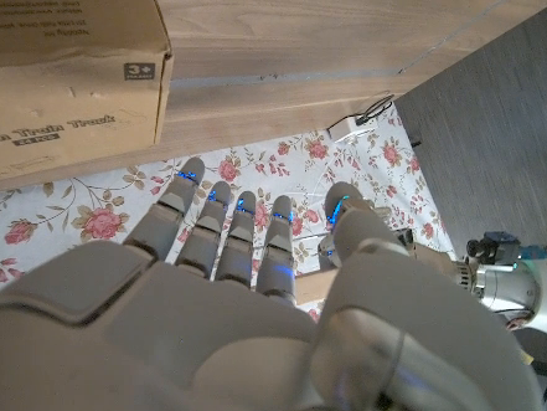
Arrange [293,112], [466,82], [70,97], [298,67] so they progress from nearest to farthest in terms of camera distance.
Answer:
[70,97] → [298,67] → [293,112] → [466,82]

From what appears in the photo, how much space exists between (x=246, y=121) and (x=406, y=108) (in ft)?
5.709

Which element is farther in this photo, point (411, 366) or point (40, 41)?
point (40, 41)

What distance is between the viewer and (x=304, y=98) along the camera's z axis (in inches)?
22.58

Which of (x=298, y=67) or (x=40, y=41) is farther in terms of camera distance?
(x=298, y=67)

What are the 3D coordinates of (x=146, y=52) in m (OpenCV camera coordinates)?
(-0.084, -0.093, 0.180)

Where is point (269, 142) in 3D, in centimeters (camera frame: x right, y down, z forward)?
(-1.4, -15.6, 75.7)

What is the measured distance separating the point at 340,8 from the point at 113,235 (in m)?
0.498

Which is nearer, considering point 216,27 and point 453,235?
point 216,27

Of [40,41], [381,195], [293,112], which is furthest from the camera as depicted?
[381,195]

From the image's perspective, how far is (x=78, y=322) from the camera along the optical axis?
5.3 cm

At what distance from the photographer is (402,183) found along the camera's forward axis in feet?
3.363

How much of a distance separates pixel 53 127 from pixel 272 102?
0.381 metres

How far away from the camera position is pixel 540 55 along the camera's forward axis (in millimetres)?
1513

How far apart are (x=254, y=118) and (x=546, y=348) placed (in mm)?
2220

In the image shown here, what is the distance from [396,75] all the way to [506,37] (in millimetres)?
1398

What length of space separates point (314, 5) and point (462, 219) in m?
1.983

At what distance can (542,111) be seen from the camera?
1.547 m

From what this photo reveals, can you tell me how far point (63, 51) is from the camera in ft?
0.515

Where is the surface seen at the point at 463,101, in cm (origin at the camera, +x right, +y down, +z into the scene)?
(109.8, -55.8, 176.4)

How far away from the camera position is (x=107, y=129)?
23.9 cm

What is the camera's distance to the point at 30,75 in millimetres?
154

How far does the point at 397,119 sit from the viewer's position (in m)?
1.090
